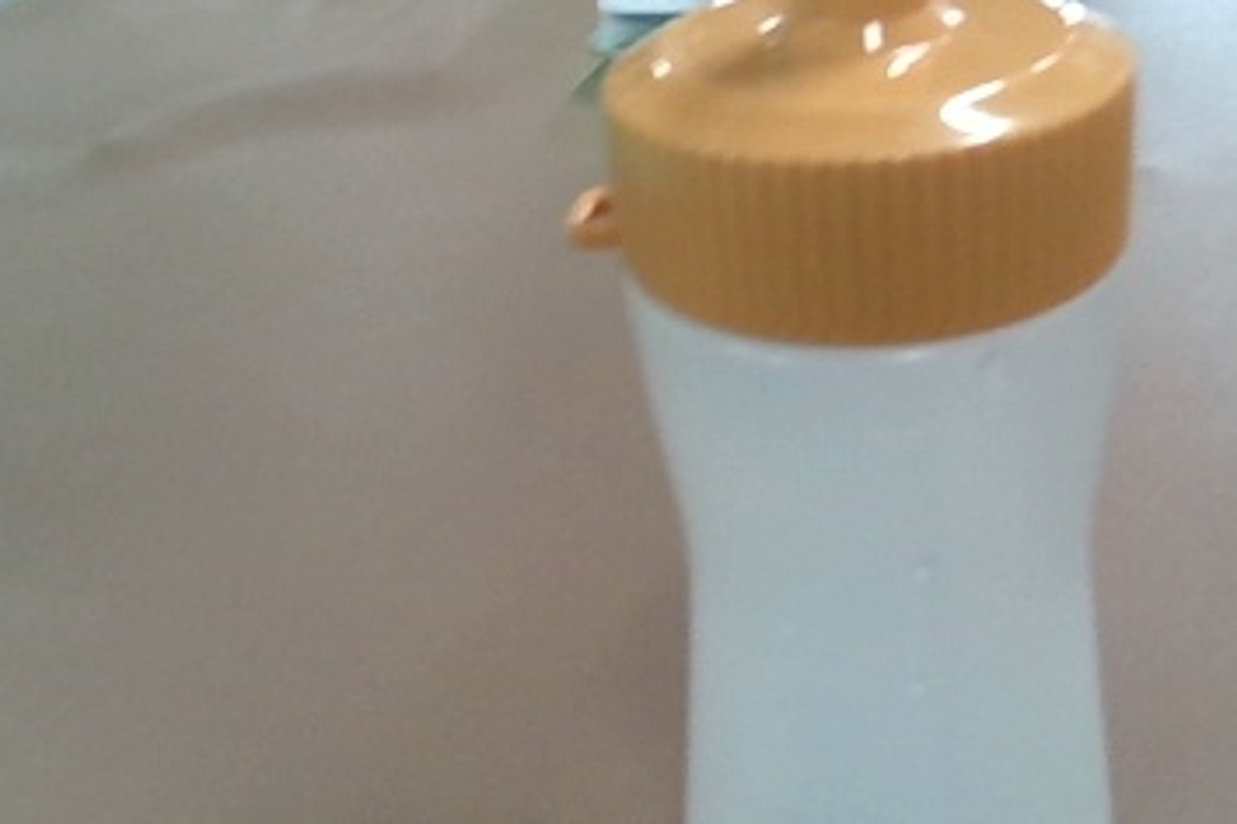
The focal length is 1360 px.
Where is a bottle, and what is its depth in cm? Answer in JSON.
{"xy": [885, 637], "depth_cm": 14.4}
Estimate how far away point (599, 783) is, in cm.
26.6
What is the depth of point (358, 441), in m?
0.377
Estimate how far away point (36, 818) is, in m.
0.269
